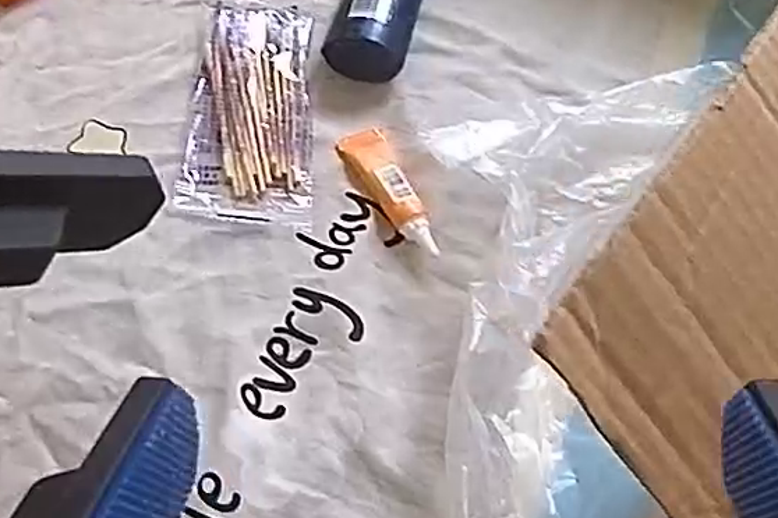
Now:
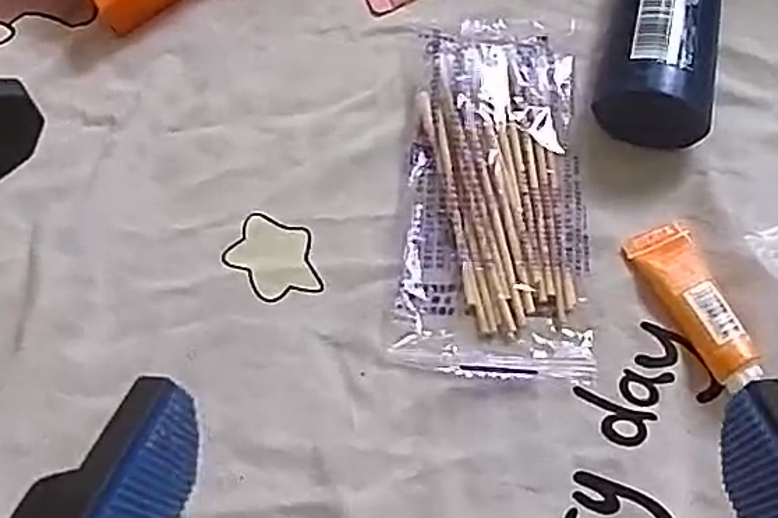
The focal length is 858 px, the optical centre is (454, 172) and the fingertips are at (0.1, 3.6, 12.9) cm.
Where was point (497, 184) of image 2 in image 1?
[251, 100]
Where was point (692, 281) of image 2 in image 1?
[381, 163]
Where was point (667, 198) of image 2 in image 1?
[372, 113]
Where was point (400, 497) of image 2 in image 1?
[175, 300]
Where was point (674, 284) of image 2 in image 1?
[368, 166]
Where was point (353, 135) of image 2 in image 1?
[159, 70]
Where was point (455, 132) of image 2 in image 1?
[226, 67]
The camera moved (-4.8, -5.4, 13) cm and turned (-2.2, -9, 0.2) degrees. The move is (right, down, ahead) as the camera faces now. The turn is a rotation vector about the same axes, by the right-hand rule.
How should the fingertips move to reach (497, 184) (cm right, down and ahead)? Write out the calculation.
In image 1: (251, 100)
Lens distortion: small
Corrected for the turn = (251, 100) rotated by (2.2, 9, -0.2) degrees = (389, 69)
Parallax in y = 69 - 184 = -115 px
Pixels from centre = 69 - 172 = -103 px
Depth = (focal length * move down - pixels from centre * move ahead) / parallax = (858 * (-5.4) - (-103) * 13) / (-115) = (-4633.2 - (-1339)) / (-115) = -3294.2 / (-115) = 28.6 cm
Right of the camera = (x - centre x) * depth / focal length = (497 - 454) * 28.6 / 858 = 1.4 cm
Down from the camera = (y - centre y) * depth / focal length = (184 - 172) * 28.6 / 858 = 0.4 cm
From the fingertips = (right, down, depth) - fingertips = (1.4, 0.4, 28.6) - (0.1, 3.6, 12.9) = (1.3, -3.2, 15.7) cm
Between the fingers? no
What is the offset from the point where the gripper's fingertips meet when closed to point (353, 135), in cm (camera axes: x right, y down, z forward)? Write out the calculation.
In image 1: (159, 70)
Lens distortion: too large to triangulate
Depth ~ 29.5 cm
Right of the camera = (x - centre x) * depth / focal length = (353 - 454) * 29.5 / 858 = -3.5 cm
Down from the camera = (y - centre y) * depth / focal length = (135 - 172) * 29.5 / 858 = -1.3 cm
From the fingertips = (right, down, depth) - fingertips = (-3.5, -1.3, 29.5) - (0.1, 3.6, 12.9) = (-3.6, -4.9, 16.6) cm
Between the fingers? no
